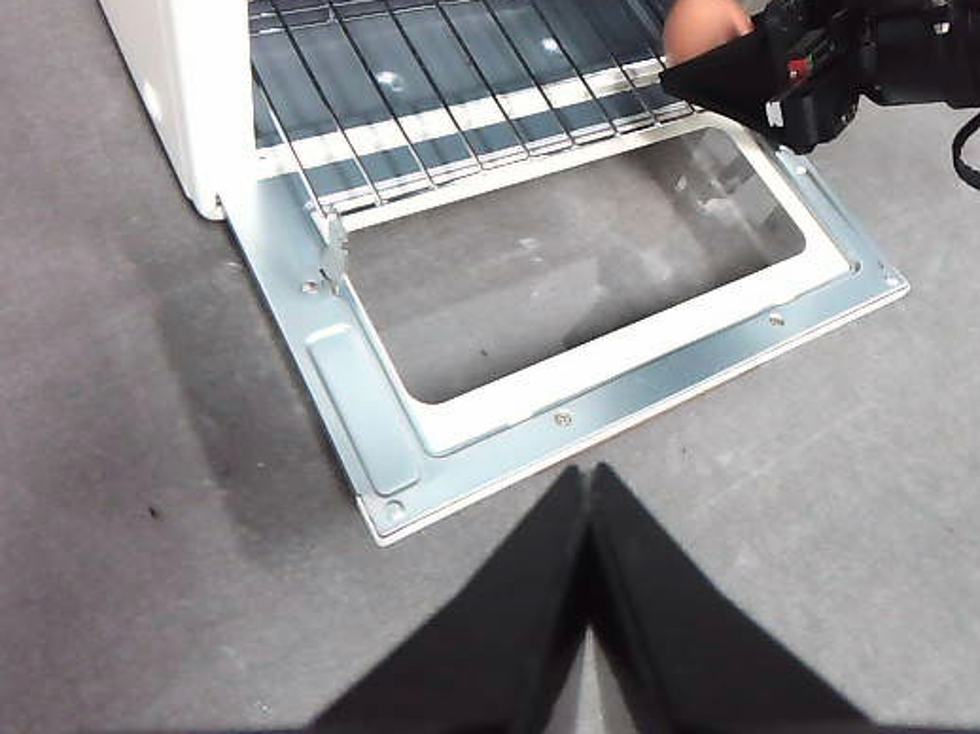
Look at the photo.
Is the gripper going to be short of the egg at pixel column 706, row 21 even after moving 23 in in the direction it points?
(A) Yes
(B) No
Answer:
B
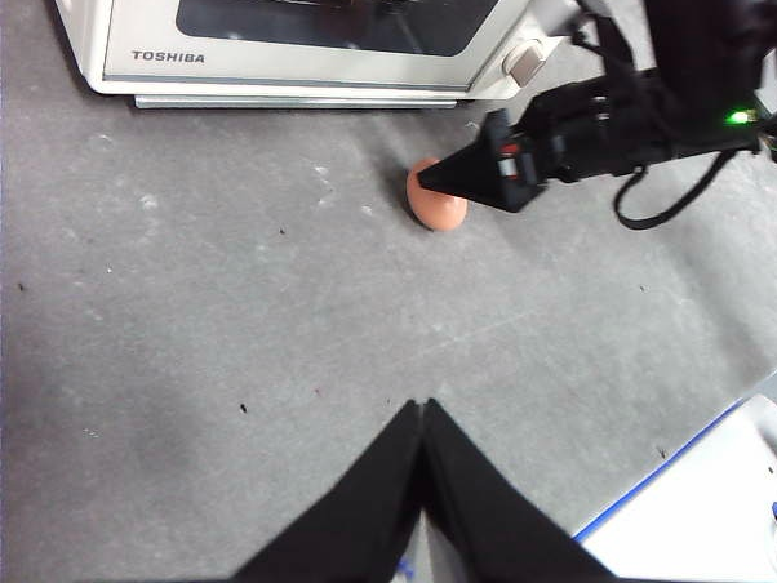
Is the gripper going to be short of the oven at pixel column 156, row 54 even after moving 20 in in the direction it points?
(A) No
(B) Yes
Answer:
A
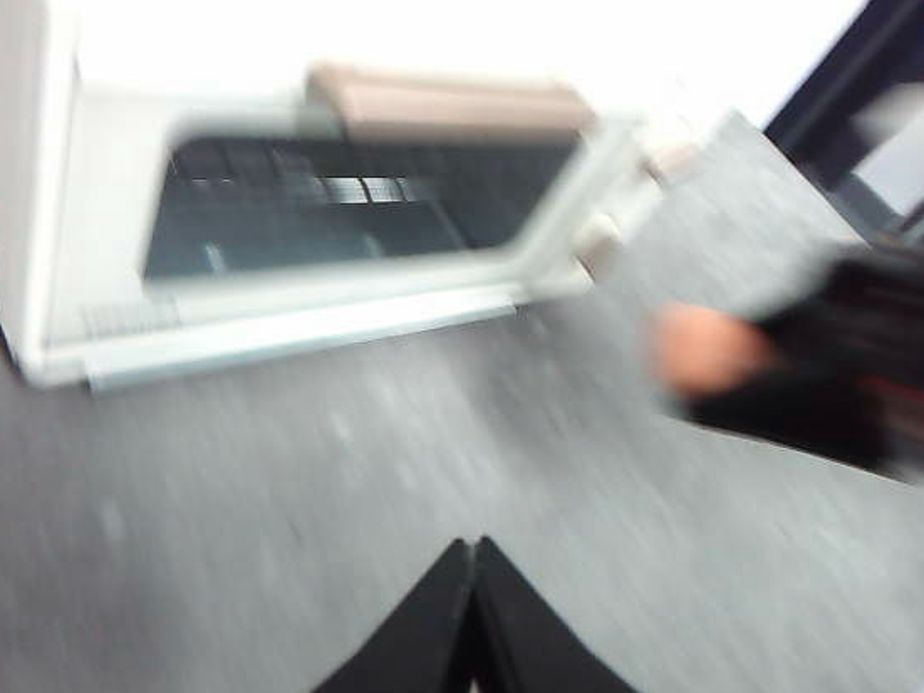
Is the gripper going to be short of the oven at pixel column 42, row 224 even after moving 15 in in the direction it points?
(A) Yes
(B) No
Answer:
B
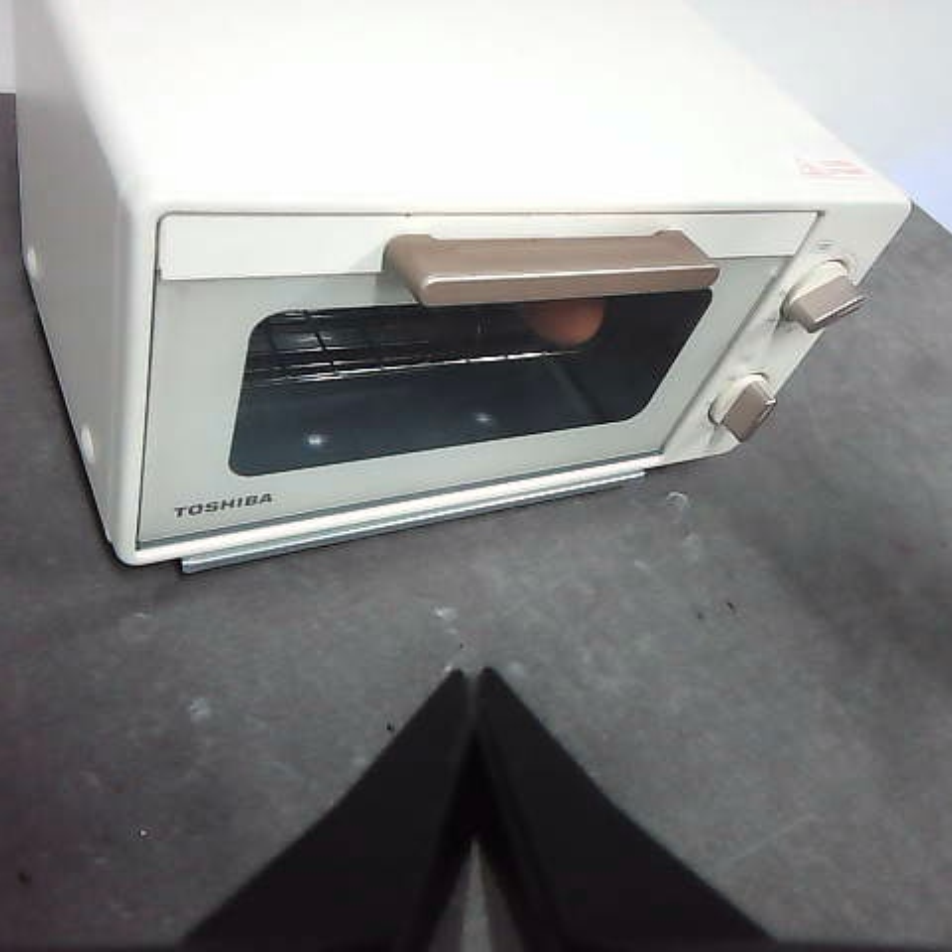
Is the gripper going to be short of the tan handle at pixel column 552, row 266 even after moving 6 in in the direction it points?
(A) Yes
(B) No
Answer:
A
